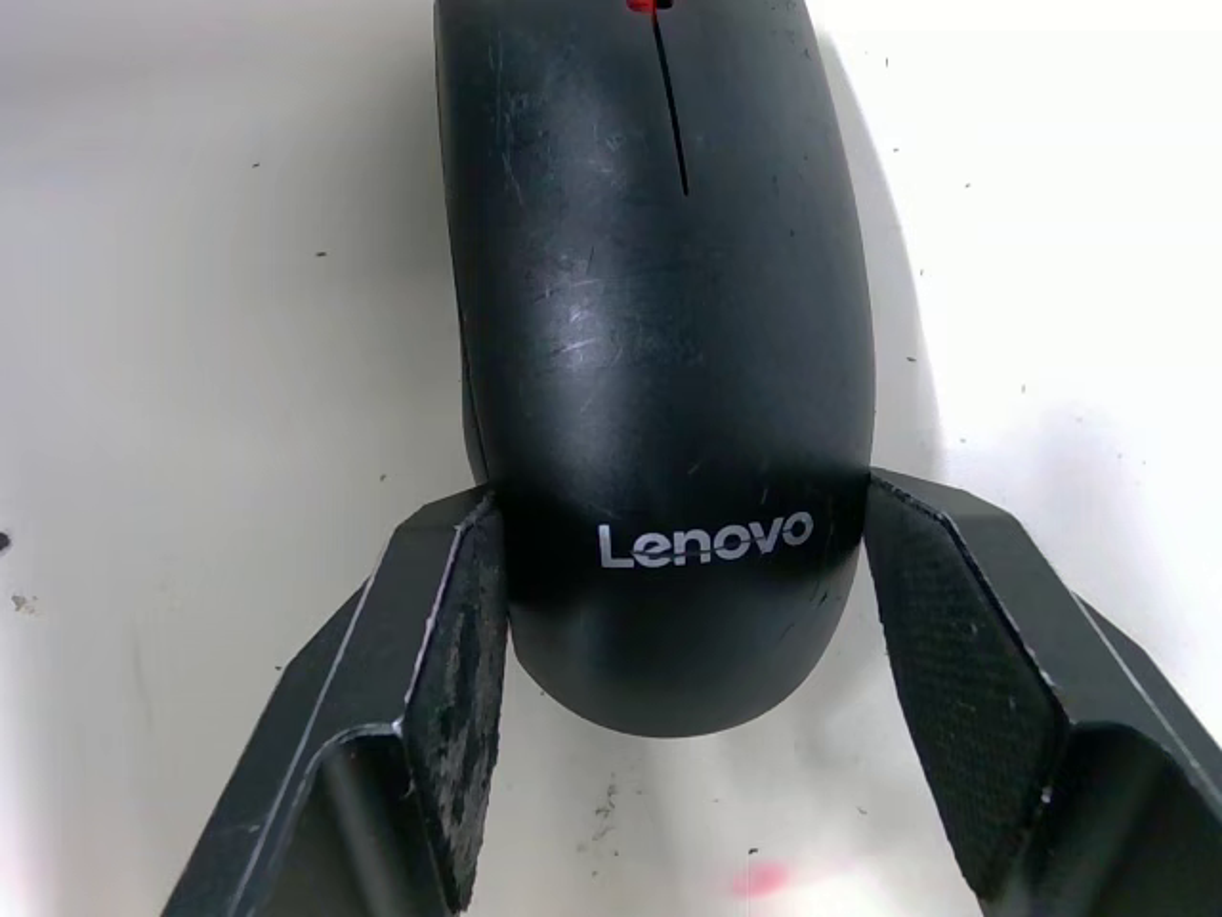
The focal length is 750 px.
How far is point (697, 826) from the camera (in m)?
0.12
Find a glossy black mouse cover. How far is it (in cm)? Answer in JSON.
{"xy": [659, 272], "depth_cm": 8.8}
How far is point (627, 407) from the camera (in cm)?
8.5
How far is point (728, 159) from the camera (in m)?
0.09
